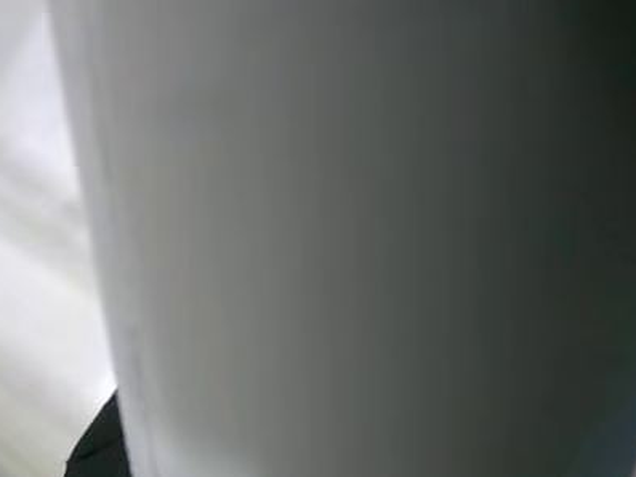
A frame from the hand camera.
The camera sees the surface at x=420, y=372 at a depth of 0.056 m.
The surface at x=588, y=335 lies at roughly 0.065 m from the camera.
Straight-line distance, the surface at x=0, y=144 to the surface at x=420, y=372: 0.176 m.
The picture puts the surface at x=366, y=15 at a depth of 0.047 m.
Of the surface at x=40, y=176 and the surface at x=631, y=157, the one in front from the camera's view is the surface at x=631, y=157.
